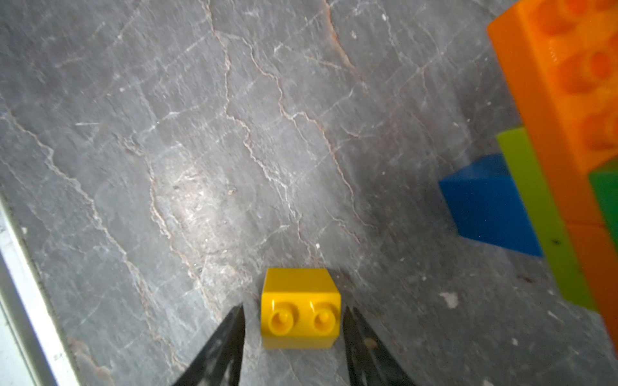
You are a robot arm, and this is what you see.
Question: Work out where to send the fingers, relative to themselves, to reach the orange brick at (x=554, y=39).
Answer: About 6.8 centimeters to the right, 9.6 centimeters up and 0.7 centimeters forward.

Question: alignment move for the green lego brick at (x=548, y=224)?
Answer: Approximately 8.2 centimeters to the right and 4.7 centimeters up.

